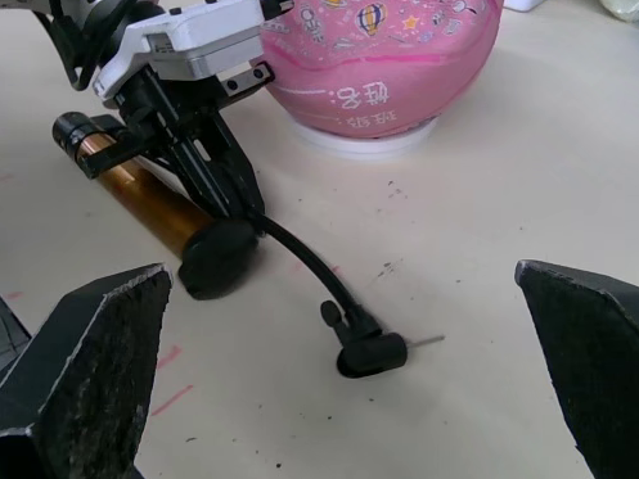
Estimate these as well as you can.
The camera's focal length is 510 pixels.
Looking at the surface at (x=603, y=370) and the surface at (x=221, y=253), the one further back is the surface at (x=221, y=253).
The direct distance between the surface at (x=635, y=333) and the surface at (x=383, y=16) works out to 28 centimeters.
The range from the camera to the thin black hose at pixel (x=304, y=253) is 27 centimeters.
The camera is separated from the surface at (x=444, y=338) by 25 centimeters.
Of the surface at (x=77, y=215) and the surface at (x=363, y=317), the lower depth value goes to the surface at (x=363, y=317).
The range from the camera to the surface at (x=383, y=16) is 30 centimeters.
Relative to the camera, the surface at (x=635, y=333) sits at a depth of 7 centimeters.
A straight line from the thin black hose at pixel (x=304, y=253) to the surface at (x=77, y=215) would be 15 centimeters long.
